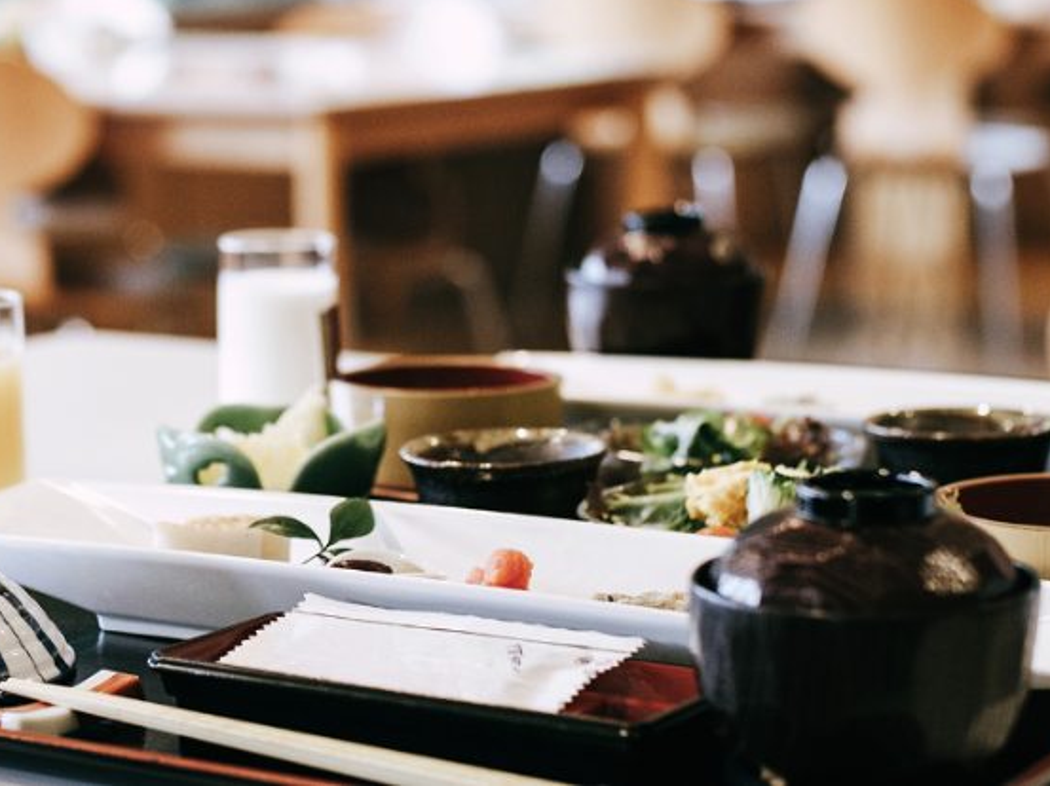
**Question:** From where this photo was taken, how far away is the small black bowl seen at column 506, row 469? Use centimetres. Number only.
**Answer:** 136.8

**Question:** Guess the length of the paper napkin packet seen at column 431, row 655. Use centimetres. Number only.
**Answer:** 13.0

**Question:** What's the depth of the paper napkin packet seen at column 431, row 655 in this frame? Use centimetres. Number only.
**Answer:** 114.3

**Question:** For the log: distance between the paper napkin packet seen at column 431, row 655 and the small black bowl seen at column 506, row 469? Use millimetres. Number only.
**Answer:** 234

